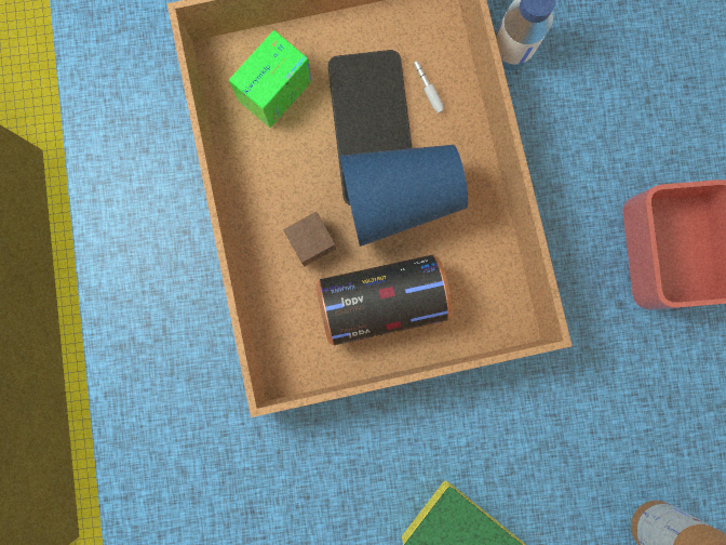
The range from the camera to the block seen at x=310, y=239 is 66.4 cm.
Along the camera's viewing axis, the cup seen at x=403, y=188 is 61.6 cm out.
The distance between the lens and the bottle seen at x=523, y=30 is 64.5 cm.
From where the picture was taken, the spot at pixel x=330, y=186 is about 70.7 cm away.
